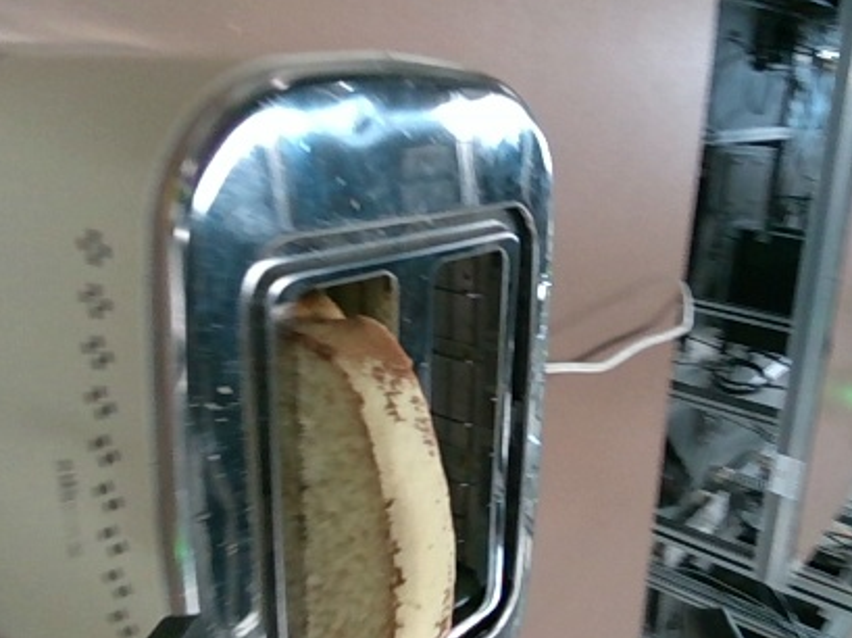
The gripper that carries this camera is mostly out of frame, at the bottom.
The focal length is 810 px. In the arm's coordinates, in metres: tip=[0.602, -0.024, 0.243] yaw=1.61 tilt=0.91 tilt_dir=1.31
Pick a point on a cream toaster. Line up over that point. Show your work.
Cream toaster: at (42, 370)
Spot straight below the gripper: (254, 515)
Error right in the image ≈ -0.019 m
Error up in the image ≈ 0.030 m
Image right, in the arm's axes = (cos(yaw), sin(yaw)) = (cos(1.61), sin(1.61)) = (-0.039, 0.999)
Image up, in the arm's axes = (-sin(yaw), cos(yaw)) = (-0.999, -0.039)
Move = error right × image right + error up × image up = -0.019 × (-0.039, 0.999) + 0.030 × (-0.999, -0.039) = (-0.029, -0.020) m
New position = tip + move = (0.602, -0.024) + (-0.029, -0.020) = (0.573, -0.044) m
Distance to move = √((-0.029)² + (-0.020)²) = 0.035 m
Already lined up (within 0.02 m)? 0.035 ≥ 0.02, so no
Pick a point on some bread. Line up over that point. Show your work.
Bread: at (363, 516)
Spot straight below the gripper: (254, 515)
Error right in the image ≈ 0.019 m
Error up in the image ≈ -0.003 m
Image right, in the arm's axes = (cos(yaw), sin(yaw)) = (cos(1.61), sin(1.61)) = (-0.039, 0.999)
Image up, in the arm's axes = (-sin(yaw), cos(yaw)) = (-0.999, -0.039)
Move = error right × image right + error up × image up = 0.019 × (-0.039, 0.999) + (-0.003) × (-0.999, -0.039) = (0.002, 0.019) m
New position = tip + move = (0.602, -0.024) + (0.002, 0.019) = (0.604, -0.005) m
Distance to move = √(0.002² + 0.019²) = 0.019 m
Already lined up (within 0.02 m)? 0.019 < 0.02, so yes
